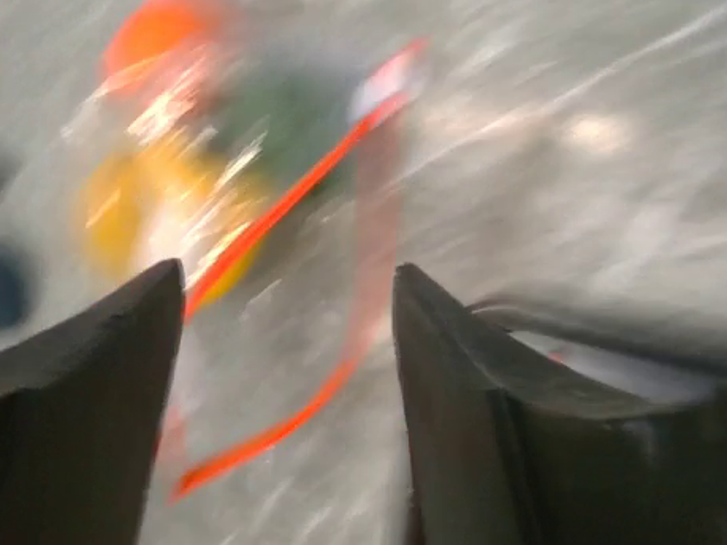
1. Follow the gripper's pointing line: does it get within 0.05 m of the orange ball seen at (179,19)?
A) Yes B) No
B)
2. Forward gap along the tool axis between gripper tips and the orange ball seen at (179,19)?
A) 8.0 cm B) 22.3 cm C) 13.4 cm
B)
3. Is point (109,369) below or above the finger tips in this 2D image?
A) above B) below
B)
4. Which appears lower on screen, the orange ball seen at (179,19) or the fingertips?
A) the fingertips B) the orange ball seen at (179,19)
A)
